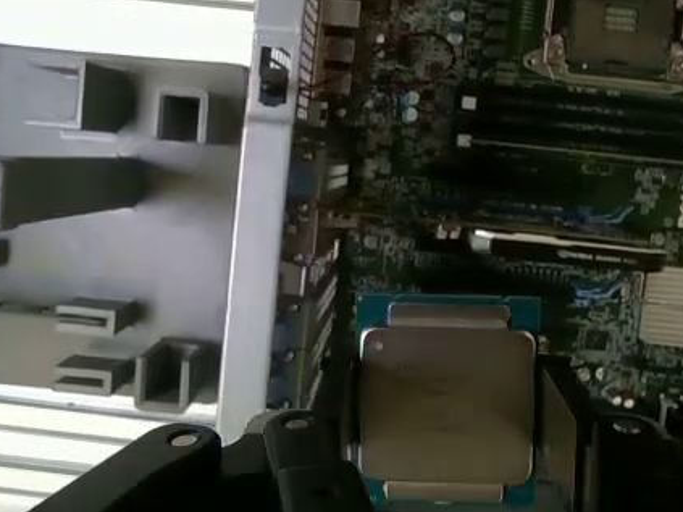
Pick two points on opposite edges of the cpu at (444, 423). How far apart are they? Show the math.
Physical size ≈ 5.0 cm
Edges: (444, 297), (444, 501)
Apparent size = 501 − 297 = 204 px
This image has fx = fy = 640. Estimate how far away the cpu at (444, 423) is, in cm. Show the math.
Distance = focal length × physical size / apparent size = 640 × 5.0 / 204 = 15.7 cm
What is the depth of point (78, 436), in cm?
40.4
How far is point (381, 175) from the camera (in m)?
0.365
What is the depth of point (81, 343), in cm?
38.7
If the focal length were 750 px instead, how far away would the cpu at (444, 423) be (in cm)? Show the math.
Distance = focal length × physical size / apparent size = 750 × 5.0 / 204 = 18.4 cm
